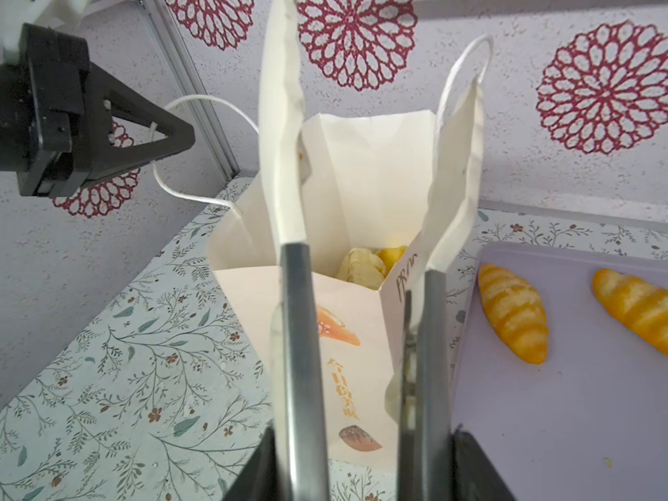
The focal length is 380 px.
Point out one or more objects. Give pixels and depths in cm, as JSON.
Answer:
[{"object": "tray", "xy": [624, 436], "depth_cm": 34.7}]

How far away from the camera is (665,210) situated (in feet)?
1.697

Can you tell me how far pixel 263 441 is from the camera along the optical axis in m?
0.090

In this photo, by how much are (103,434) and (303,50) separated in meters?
0.597

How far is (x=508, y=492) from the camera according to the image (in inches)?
2.84

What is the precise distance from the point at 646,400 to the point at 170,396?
0.555 metres

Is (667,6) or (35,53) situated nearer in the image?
(35,53)

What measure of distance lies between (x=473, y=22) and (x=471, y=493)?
55.7 cm

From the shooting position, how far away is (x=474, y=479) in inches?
2.89

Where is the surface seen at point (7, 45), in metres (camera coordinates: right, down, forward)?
(-0.194, -0.116, 0.244)

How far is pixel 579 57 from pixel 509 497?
0.553 metres

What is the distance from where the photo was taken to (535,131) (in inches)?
21.35

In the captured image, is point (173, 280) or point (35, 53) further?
point (173, 280)

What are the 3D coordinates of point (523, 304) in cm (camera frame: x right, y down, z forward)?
(22.2, 5.9, 42.3)

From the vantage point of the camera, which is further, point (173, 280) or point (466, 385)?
point (173, 280)

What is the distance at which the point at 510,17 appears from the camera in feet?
1.522

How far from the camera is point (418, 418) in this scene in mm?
83

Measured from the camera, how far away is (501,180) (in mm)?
620
